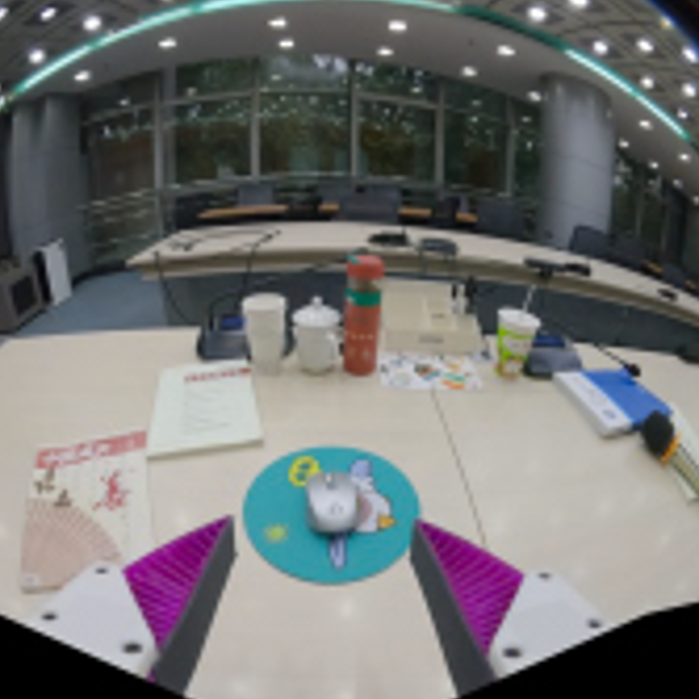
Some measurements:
**which one is more distant the surface at (357, 445) or the surface at (299, 621)
A. the surface at (357, 445)
B. the surface at (299, 621)**
A. the surface at (357, 445)

**Who's closer to the camera, the surface at (336, 85) or the surface at (156, 110)?
A. the surface at (156, 110)
B. the surface at (336, 85)**
A. the surface at (156, 110)

**Please compare the surface at (278, 399) and the surface at (299, 521) and say which is nearer to the camera.
A. the surface at (278, 399)
B. the surface at (299, 521)**
B. the surface at (299, 521)

**If I'm looking through this camera, how far away is the surface at (378, 634)?
A. 13.2 cm
B. 2.9 cm
C. 27.8 cm
D. 6.2 cm**
C. 27.8 cm

